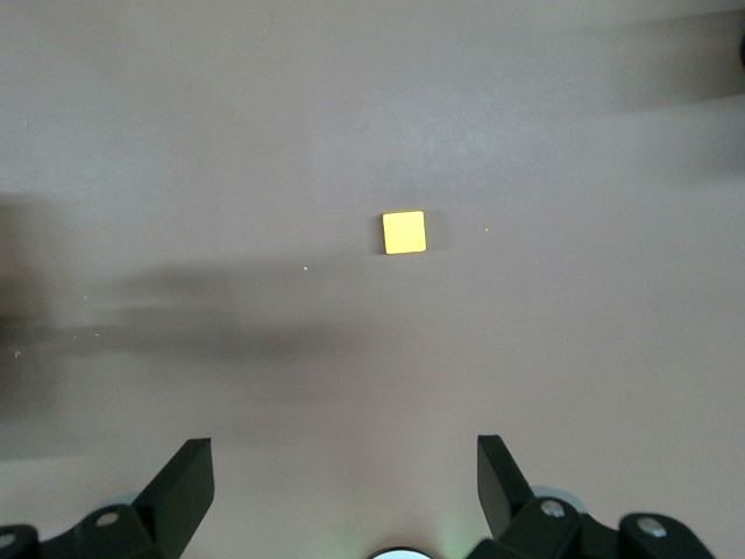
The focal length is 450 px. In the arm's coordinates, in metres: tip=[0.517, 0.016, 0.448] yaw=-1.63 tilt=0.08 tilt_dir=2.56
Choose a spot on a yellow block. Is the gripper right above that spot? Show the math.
Yellow block: pixel (404, 233)
Where the gripper would land: (377, 264)
Gap right in the image: about 0.035 m
Gap up in the image: about 0.044 m
Image right, in the arm's axes = (cos(yaw), sin(yaw)) = (cos(-1.63), sin(-1.63)) = (-0.059, -0.998)
Image up, in the arm's axes = (-sin(yaw), cos(yaw)) = (0.998, -0.059)
Move = gap right * image right + gap up * image up = 0.035 * (-0.059, -0.998) + 0.044 * (0.998, -0.059) = (0.042, -0.038) m
Goal = tip + move = (0.517, 0.016) + (0.042, -0.038) = (0.559, -0.022) m
Distance to move = sqrt(0.042^2 + (-0.038)^2) = 0.057 m
Lined up (within 0.02 m)? 0.057 >= 0.02, so no
